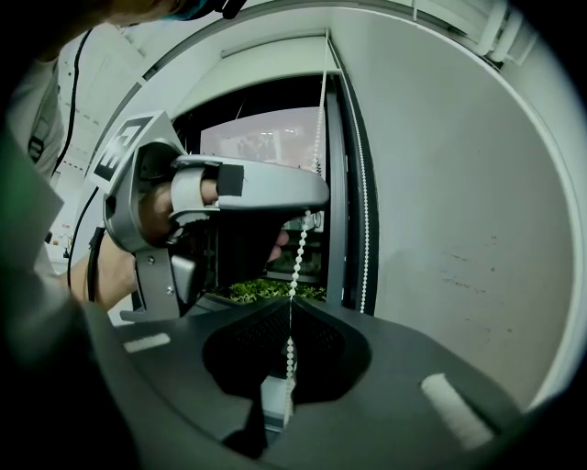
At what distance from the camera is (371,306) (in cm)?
19.9

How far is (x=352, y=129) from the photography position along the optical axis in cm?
25.7

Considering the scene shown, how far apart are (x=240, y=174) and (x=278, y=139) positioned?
509mm

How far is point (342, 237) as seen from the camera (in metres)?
0.263

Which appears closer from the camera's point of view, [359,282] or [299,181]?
[299,181]

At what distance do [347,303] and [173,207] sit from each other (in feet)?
0.973

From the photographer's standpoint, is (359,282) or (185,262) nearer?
(185,262)

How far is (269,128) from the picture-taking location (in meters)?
0.475

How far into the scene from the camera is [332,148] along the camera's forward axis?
296 mm

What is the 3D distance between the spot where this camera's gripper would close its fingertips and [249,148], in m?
0.592

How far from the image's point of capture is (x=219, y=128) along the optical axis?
504 mm

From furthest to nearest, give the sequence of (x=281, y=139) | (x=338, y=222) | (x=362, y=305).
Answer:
(x=281, y=139), (x=338, y=222), (x=362, y=305)

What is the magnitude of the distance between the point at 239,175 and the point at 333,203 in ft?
0.734

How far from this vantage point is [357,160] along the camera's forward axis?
24.4 centimetres

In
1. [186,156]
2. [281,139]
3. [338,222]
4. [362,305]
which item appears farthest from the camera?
[281,139]

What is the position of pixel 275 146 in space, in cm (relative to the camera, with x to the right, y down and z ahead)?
(-7.6, -33.4, 48.7)

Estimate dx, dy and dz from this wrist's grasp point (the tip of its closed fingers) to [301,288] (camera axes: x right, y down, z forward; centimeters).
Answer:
(4.0, 24.4, 59.3)

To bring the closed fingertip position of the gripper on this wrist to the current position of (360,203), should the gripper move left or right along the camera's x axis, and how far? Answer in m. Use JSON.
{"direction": "right", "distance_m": 0.124}

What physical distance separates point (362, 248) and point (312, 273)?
0.426 meters

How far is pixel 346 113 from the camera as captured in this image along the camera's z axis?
0.919 feet

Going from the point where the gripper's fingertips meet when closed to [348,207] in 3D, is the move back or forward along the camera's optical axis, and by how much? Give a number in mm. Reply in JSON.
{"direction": "forward", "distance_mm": 167}

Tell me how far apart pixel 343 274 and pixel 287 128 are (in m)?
0.540

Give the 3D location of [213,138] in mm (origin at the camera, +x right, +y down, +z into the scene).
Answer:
(-382, -439, 520)

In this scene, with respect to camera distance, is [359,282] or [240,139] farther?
[240,139]

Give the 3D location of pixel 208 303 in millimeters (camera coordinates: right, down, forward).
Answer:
(-211, 174, 285)

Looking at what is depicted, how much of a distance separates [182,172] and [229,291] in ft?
2.476

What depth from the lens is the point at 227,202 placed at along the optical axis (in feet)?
0.275
